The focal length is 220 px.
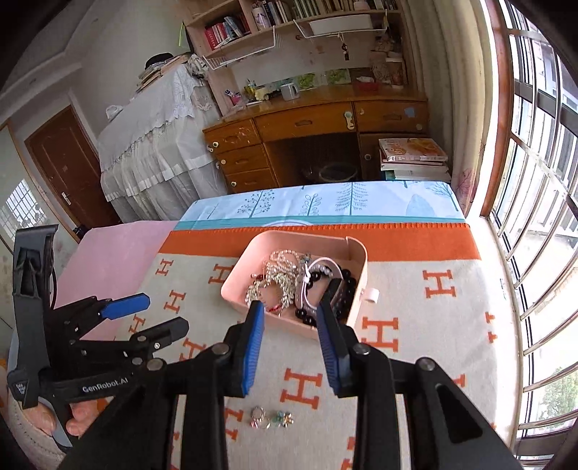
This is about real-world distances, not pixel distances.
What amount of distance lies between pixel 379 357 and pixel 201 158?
142.6 centimetres

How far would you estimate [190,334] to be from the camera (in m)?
0.305

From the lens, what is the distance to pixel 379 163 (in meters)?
0.951

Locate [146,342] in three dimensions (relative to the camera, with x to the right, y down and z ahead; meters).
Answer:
(-0.100, 0.065, 0.120)

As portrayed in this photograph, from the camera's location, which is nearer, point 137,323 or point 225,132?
point 137,323

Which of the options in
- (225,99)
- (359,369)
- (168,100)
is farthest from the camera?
(225,99)

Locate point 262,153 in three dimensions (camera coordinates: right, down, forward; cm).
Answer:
(-14.7, -52.1, 111.9)

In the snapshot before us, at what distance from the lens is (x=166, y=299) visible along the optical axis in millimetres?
370

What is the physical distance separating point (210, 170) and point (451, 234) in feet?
4.530

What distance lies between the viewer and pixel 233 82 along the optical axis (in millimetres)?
1200

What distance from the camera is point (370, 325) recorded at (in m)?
0.246

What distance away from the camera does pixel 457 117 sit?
1.382ft

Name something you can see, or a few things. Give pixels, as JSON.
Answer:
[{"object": "pink tray", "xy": [361, 275]}, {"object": "ring", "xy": [258, 418]}]

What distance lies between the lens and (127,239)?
87.3 cm

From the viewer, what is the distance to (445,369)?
0.176 metres

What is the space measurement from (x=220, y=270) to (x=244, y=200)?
204mm

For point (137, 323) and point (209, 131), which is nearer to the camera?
point (137, 323)

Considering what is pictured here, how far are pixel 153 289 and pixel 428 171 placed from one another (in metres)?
0.899
